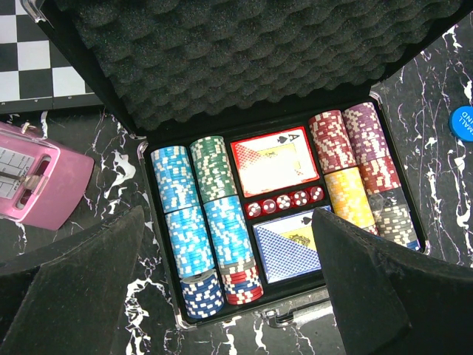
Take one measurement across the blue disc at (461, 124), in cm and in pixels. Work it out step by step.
Actual size: about 4.6 cm
Edge pixels: (461, 106), (461, 139)
Size in the image = 139 - 106 = 33 px
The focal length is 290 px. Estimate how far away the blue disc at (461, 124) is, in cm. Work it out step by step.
Depth = focal length * actual size / size in the image = 290 * 4.6 / 33 = 40.4 cm
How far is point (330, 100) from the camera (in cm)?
34.0
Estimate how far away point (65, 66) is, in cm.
33.7
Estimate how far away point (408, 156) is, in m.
0.38
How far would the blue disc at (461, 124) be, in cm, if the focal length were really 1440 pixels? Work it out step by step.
Depth = focal length * actual size / size in the image = 1440 * 4.6 / 33 = 200.7 cm
